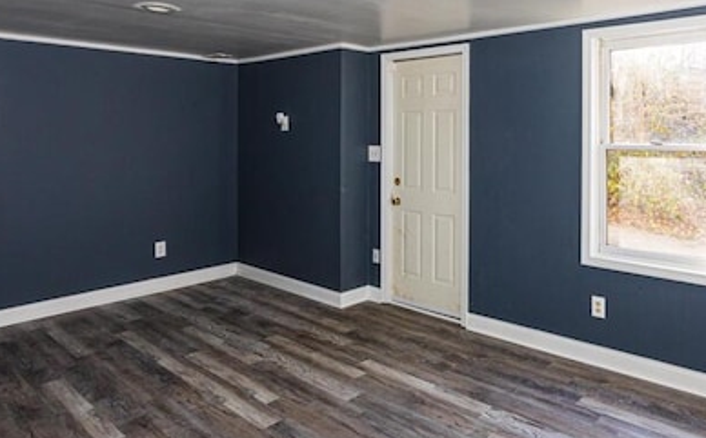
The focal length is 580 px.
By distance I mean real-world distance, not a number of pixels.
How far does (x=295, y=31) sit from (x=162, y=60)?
180 centimetres

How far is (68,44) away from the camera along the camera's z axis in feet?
16.1

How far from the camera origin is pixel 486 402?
3160 millimetres

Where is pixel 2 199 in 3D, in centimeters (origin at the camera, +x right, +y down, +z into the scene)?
(-264, -16, 473)

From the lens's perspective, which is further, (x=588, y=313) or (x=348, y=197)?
(x=348, y=197)

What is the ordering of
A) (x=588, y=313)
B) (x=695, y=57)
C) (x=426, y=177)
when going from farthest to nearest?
(x=426, y=177), (x=588, y=313), (x=695, y=57)

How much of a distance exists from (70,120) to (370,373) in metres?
3.29

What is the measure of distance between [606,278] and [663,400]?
771 mm

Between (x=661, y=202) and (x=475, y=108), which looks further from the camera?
(x=475, y=108)

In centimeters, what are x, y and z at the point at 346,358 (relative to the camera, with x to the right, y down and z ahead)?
(-3, 91, 386)

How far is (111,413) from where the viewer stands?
10.6 feet

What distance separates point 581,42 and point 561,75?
0.24 meters

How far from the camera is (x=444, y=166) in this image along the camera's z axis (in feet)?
14.9

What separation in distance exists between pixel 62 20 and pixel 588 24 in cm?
344

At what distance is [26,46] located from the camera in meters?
4.72

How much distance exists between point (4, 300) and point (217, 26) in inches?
107

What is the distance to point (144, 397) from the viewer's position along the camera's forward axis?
3409 mm

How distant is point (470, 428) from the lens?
2899mm

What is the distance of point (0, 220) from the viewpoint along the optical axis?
4.73m

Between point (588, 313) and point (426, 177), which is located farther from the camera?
point (426, 177)

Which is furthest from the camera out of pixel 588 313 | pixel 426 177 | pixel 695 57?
pixel 426 177

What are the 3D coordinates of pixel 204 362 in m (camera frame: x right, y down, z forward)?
(-0.93, 0.92, 3.88)

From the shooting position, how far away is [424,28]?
3.93 metres
